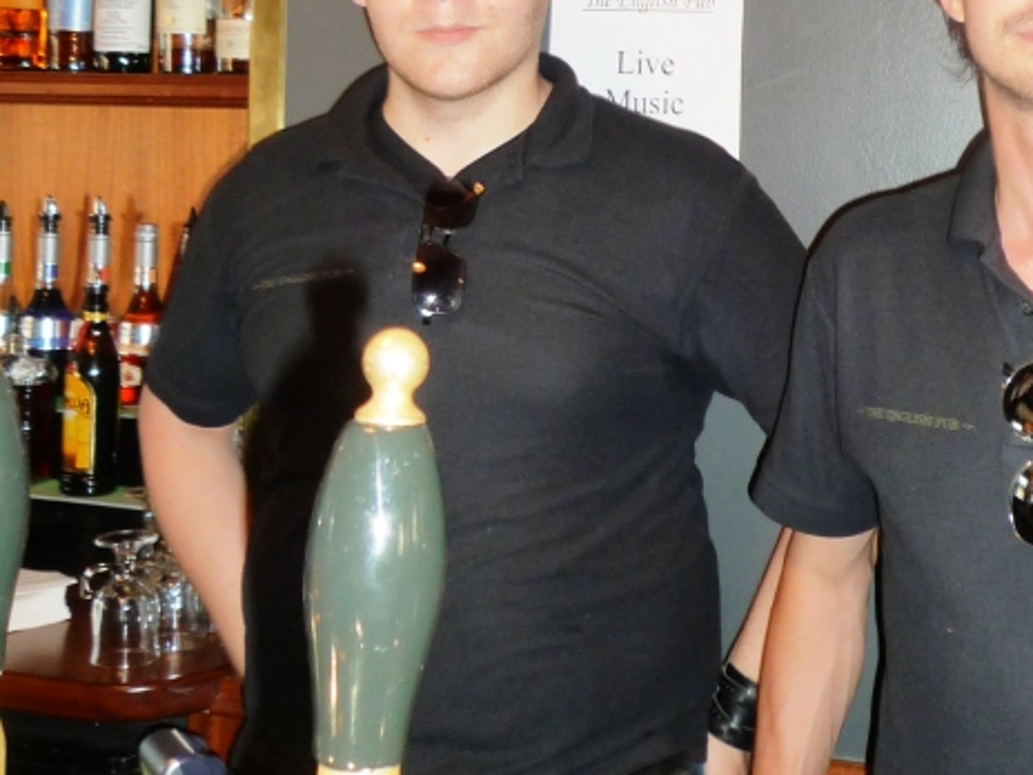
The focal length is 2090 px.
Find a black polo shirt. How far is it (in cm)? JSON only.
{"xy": [510, 422], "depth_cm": 168.7}
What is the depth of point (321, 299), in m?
1.769
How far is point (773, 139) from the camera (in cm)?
199.5
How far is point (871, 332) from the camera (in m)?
1.607
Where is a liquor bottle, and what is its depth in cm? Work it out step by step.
Location: (92, 379)
Endpoints: (85, 493), (101, 201)
Apparent size = sqrt((101 - 85)**2 + (493 - 201)**2) = 292 px
Real size ~ 33.9 cm
Distance from the camera = focal length * real size / apparent size = 2090 * 33.9 / 292 = 242.6 cm
